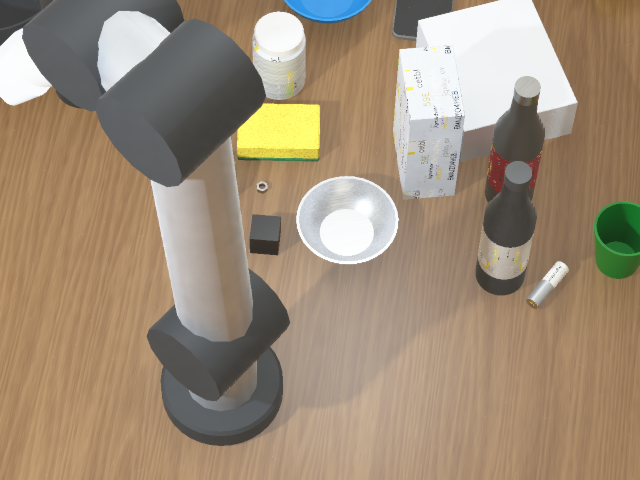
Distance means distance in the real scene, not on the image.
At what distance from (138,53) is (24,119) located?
2.324ft

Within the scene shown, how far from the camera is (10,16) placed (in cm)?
264.9

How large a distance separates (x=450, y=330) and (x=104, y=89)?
655mm

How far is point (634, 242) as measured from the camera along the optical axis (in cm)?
247.7

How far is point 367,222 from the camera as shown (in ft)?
8.203

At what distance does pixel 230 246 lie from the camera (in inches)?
80.98

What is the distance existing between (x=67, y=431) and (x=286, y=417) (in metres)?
0.253

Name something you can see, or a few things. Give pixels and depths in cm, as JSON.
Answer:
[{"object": "cup", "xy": [618, 239], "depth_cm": 248.8}, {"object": "bottle", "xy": [517, 137], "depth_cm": 238.1}]

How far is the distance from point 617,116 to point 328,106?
0.366 m

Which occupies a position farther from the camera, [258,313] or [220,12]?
[220,12]

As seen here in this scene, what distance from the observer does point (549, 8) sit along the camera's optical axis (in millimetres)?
2671

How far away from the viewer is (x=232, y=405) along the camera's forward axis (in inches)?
91.71

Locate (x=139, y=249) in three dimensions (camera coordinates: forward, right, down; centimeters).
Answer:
(248.2, -21.9, 1.2)

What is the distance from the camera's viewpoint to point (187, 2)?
8.755 feet

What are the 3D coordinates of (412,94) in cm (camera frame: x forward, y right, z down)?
(238.5, 10.8, -17.0)

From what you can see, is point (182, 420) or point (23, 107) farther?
point (23, 107)

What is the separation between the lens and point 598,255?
2444mm

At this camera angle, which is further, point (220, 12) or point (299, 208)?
point (220, 12)
